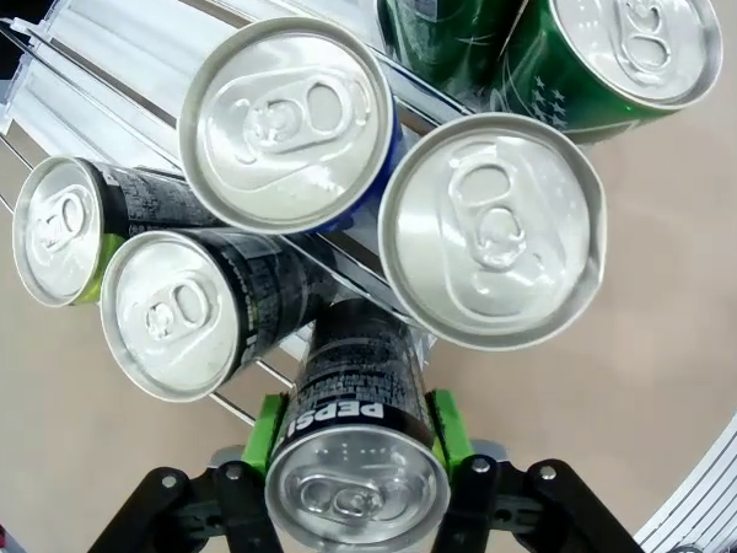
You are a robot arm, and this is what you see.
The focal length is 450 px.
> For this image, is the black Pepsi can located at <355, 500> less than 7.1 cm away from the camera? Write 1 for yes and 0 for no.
0
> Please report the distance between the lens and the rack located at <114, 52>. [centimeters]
I'd estimate 23.6 cm.
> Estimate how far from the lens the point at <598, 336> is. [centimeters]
23.0 cm from the camera.
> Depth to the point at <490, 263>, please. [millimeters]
I'd say 92 mm.
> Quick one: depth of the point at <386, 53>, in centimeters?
About 20.3 cm.
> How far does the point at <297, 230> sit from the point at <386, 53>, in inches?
About 5.9 in apart.
